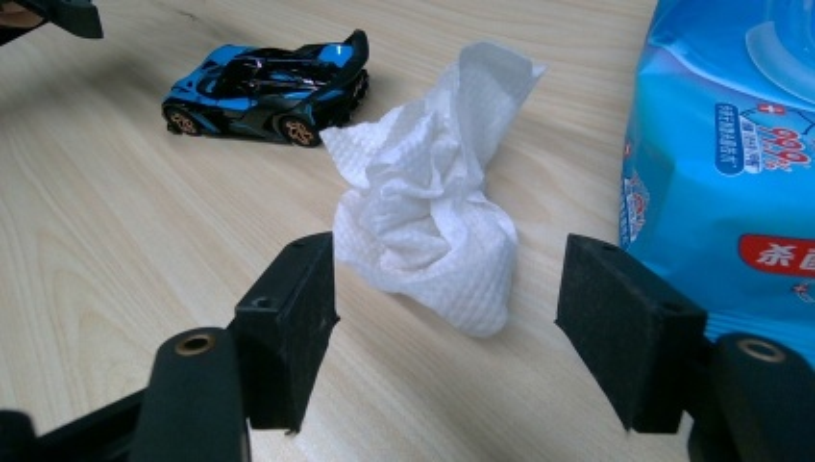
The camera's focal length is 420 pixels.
(1) If you set aside whichever of the car at 262,93 and the scrunched white wipe at 423,224 is farther from the camera, is the scrunched white wipe at 423,224 what remains?
Solution: yes
(2) Moving a pointer rightward across the image, is the scrunched white wipe at 423,224 reached after the car at 262,93?
Solution: yes
(3) Working up from the photo's lower edge, would the scrunched white wipe at 423,224 be met later than the car at 262,93?
Solution: no
(4) If a box is put right beside the scrunched white wipe at 423,224 on its left-hand side in the picture, is it horizontally closer to the car at 262,93 than the scrunched white wipe at 423,224 is?
Solution: yes
